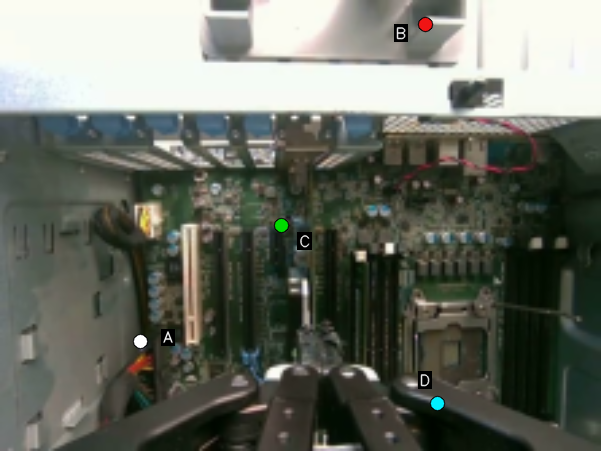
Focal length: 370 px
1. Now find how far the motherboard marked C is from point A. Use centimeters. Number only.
12.6
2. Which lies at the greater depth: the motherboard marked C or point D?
motherboard marked C
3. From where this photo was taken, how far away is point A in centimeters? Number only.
25.2
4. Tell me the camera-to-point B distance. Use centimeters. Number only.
25.6
